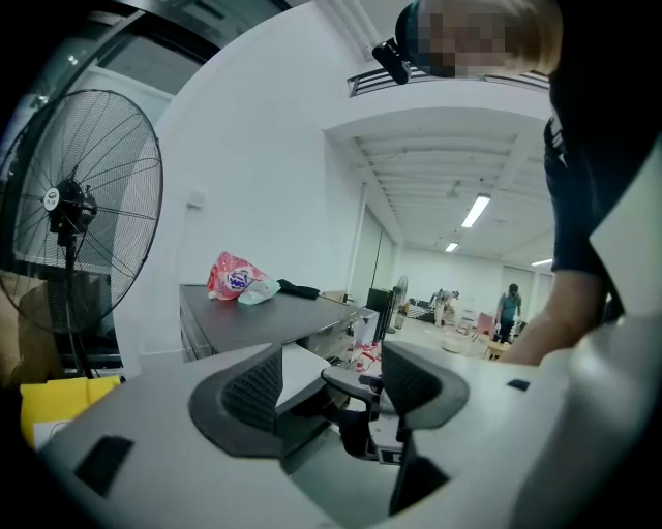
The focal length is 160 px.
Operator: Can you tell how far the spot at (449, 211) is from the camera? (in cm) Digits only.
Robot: 269.0
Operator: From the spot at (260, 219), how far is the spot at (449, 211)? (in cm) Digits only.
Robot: 345.3
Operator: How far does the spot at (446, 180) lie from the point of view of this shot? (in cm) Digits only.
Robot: 191.9
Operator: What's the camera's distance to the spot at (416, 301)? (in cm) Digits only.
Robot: 446.3
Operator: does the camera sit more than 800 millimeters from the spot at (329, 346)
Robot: no
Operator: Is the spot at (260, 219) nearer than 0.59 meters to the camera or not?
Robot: no
